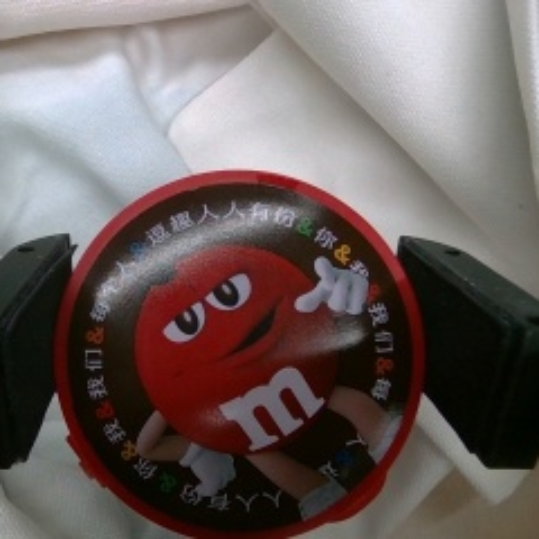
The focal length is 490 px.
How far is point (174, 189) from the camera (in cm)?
7.5
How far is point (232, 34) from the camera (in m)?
0.17
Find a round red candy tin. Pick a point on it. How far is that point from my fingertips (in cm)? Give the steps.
Where the fingertips would meet: at (245, 278), depth: about 11.2 cm
Round red candy tin: at (239, 340), depth: about 7.1 cm
Ahead = object depth - fingertip depth = 7.1 - 11.2 = -4.1 cm
Right of the fingertips: about -0.5 cm
Down from the fingertips: about 0.8 cm
Straight-line distance = sqrt(ahead^2 + right^2 + down^2) = sqrt((-4.1)^2 + (-0.5)^2 + 0.8^2) = 4.2 cm
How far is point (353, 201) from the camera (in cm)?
16.5
